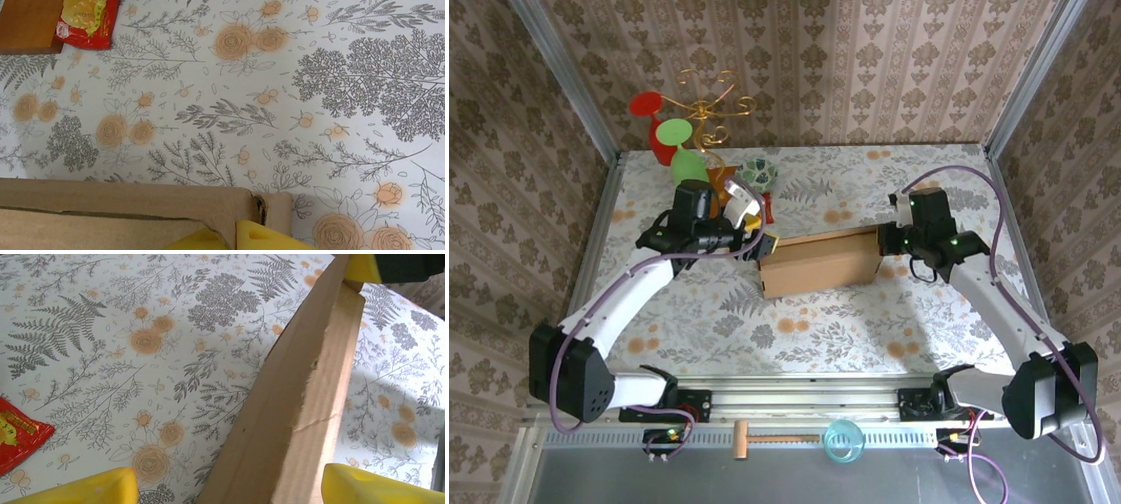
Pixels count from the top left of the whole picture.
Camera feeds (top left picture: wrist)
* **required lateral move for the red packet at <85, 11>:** left
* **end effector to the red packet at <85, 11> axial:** 33.2 cm
